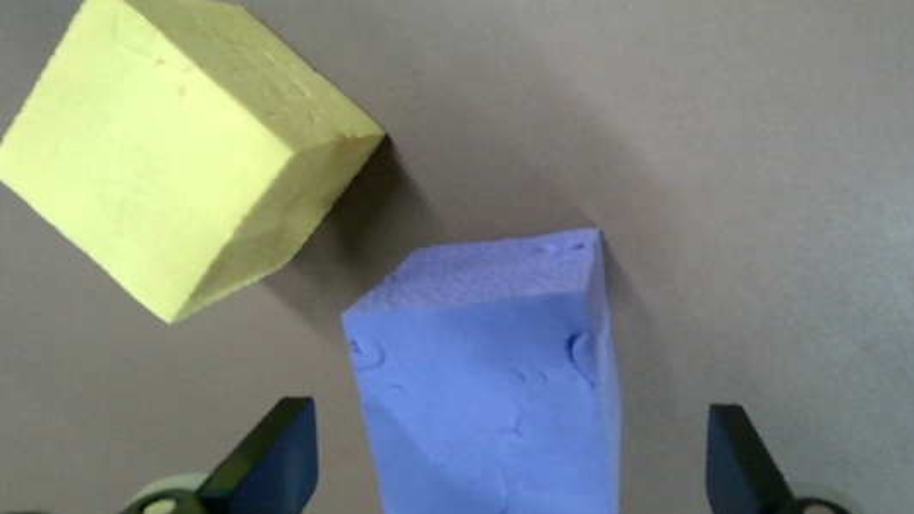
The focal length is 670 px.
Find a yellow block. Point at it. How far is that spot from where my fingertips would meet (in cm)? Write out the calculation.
Where the fingertips would meet: pixel (513, 438), depth ≈ 16.4 cm
Yellow block: pixel (174, 140), depth ≈ 15.8 cm
Forward = object depth − fingertip depth = 15.8 − 16.4 = -0.6 cm
Right of the fingertips ≈ -8.1 cm
Down from the fingertips ≈ -7.3 cm
Straight-line distance = √(forward² + right² + down²) = √((-0.6)² + (-8.1)² + (-7.3)²) = 10.9 cm
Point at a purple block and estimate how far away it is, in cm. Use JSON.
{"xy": [483, 354], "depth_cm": 15.8}
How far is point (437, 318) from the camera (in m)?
0.158
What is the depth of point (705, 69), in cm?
19.7
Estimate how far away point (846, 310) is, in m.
0.204
